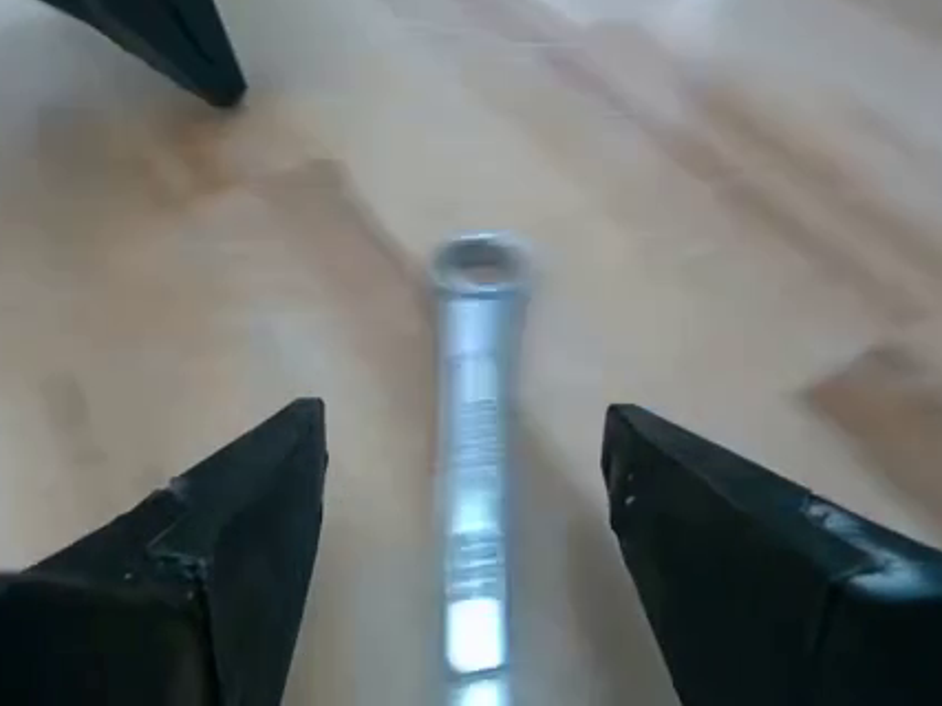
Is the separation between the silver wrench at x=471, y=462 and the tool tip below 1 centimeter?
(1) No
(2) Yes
(1)
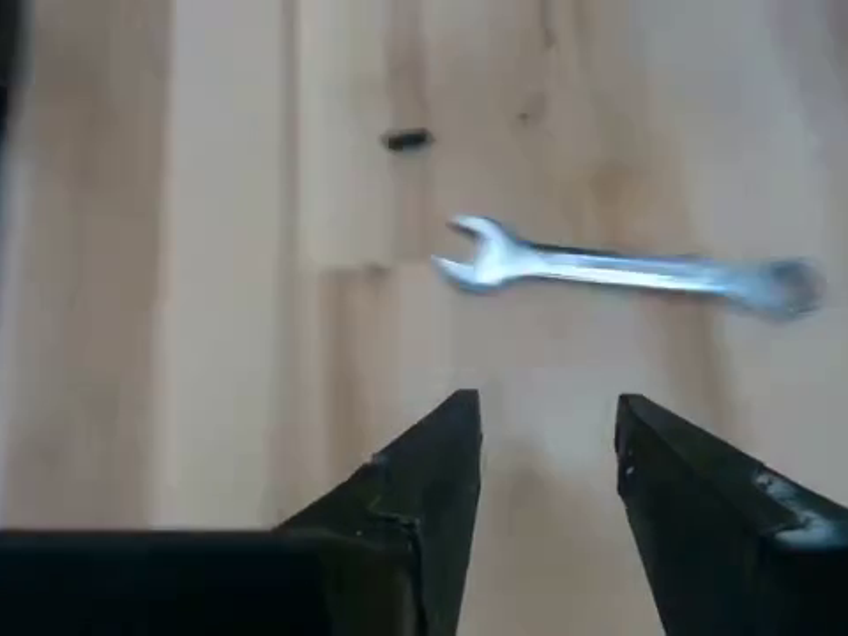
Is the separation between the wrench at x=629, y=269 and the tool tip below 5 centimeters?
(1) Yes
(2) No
(2)
